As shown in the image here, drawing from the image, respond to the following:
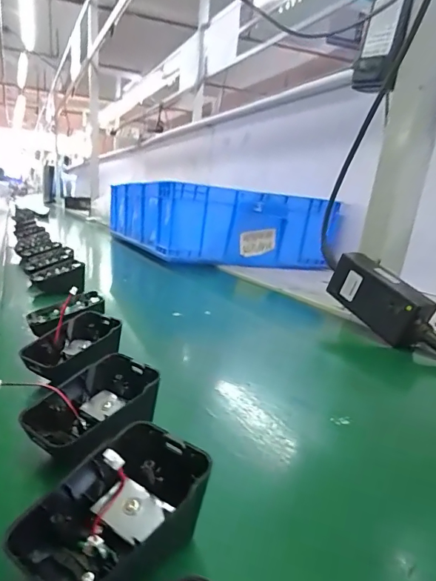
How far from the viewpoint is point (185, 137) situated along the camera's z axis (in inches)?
72.53

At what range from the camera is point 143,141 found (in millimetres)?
2414

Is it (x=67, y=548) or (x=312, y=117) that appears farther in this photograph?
(x=312, y=117)

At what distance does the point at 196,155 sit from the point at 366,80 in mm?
1317

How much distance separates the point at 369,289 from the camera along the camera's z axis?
1.564 ft

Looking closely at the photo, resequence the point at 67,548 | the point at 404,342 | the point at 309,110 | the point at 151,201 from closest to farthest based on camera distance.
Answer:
the point at 67,548 → the point at 404,342 → the point at 151,201 → the point at 309,110

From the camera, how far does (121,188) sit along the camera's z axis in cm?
120.0

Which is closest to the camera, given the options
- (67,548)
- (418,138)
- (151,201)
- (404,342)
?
(67,548)

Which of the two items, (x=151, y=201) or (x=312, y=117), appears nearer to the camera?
(x=151, y=201)

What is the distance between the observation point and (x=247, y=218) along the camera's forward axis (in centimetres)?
89.0

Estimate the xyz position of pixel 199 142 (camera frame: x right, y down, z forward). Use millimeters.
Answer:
(-84, -552, 1766)

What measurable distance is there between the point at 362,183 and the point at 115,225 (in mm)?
665

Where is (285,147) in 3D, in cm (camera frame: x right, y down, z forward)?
(18.2, -39.4, 133.1)

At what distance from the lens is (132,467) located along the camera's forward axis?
0.510ft

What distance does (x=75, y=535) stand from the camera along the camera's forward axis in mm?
137

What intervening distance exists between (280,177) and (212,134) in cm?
38.0

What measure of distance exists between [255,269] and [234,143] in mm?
740

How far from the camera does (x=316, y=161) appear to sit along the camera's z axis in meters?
1.269

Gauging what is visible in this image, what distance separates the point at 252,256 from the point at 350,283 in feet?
1.485

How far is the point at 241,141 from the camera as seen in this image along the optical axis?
148.9 centimetres

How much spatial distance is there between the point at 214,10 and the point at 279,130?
4.564ft

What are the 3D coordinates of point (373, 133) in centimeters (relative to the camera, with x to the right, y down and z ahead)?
(29.5, -29.3, 92.9)

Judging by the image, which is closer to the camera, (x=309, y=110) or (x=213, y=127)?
(x=309, y=110)
